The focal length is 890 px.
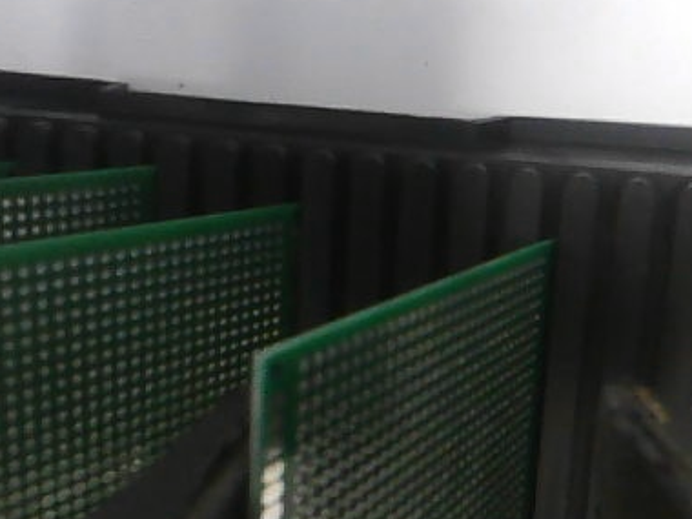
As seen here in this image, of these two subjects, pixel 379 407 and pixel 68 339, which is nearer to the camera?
pixel 379 407

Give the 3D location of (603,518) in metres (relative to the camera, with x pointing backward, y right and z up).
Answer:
(-0.122, 0.036, -0.036)

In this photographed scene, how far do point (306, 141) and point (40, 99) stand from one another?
72 millimetres

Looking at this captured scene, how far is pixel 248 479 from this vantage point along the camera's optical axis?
0.10 m

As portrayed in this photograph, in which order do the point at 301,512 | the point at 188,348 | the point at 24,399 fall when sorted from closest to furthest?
the point at 301,512 → the point at 24,399 → the point at 188,348

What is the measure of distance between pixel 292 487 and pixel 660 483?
1.63 inches

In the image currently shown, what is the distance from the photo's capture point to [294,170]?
6.57 inches

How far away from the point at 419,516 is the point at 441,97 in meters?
0.09

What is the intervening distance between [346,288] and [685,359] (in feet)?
0.20

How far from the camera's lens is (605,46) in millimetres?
178

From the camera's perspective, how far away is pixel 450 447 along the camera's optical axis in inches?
5.30

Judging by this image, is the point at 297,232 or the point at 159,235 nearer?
the point at 159,235

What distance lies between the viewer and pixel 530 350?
0.15 meters

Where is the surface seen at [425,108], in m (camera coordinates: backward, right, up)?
(-0.191, 0.017, 0.033)

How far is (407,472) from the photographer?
12.5cm

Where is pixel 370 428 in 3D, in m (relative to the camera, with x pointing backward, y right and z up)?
(-0.115, 0.003, -0.022)

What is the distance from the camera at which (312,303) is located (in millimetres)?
170

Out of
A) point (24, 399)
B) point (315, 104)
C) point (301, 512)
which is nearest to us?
point (301, 512)

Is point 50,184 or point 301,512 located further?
point 50,184

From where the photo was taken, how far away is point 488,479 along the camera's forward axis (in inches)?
5.82

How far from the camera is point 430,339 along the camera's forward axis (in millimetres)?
124

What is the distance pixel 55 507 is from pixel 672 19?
14.2 cm

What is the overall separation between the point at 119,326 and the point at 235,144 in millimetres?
43
